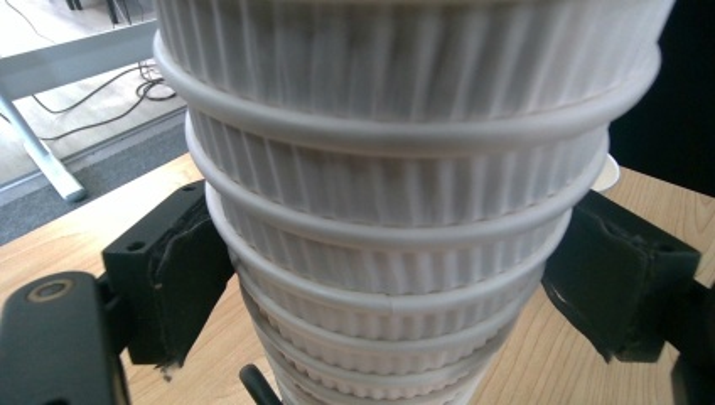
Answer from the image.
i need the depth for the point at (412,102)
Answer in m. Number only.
0.036
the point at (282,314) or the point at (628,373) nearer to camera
point at (282,314)
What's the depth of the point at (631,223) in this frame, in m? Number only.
0.073
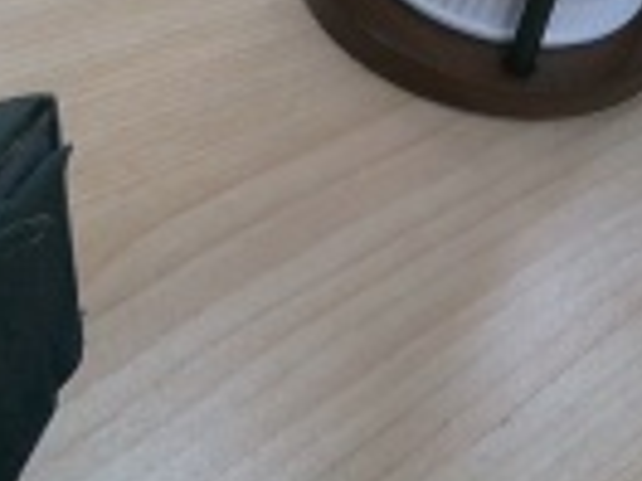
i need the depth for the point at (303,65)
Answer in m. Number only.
0.259
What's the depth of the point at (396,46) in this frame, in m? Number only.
0.251
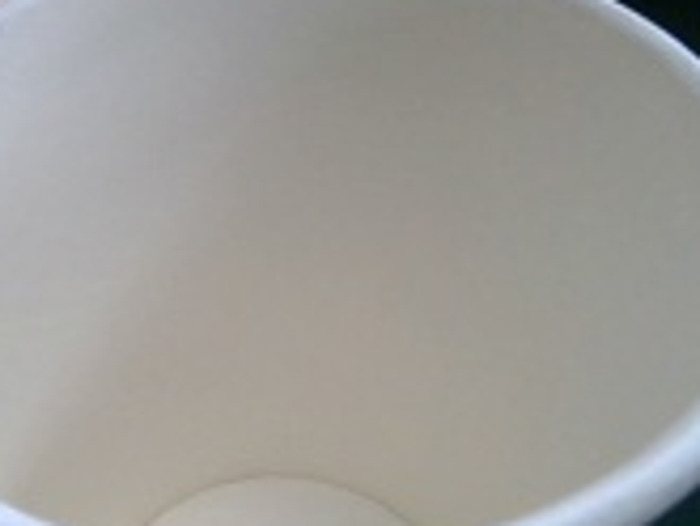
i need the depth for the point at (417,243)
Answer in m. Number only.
0.112
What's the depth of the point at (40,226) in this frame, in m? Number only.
0.099
